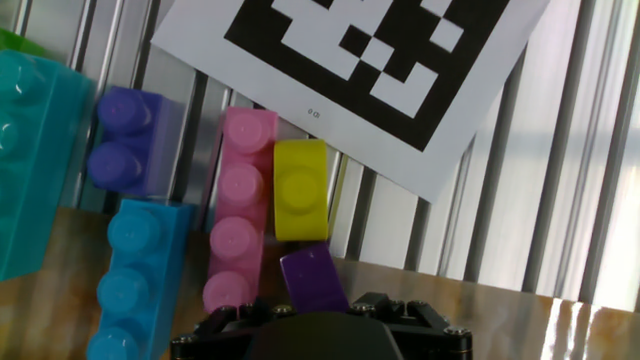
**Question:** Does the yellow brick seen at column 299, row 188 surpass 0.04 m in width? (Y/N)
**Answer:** N.

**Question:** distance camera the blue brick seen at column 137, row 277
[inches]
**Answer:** 9.4 in.

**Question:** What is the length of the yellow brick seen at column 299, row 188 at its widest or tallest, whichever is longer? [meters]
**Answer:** 0.060 m.

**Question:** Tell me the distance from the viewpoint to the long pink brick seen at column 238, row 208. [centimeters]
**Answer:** 26.5 cm.

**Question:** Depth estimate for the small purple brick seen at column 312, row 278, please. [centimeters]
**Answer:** 26.5 cm.

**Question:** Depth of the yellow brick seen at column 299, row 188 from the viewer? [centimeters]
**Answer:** 24.4 cm.

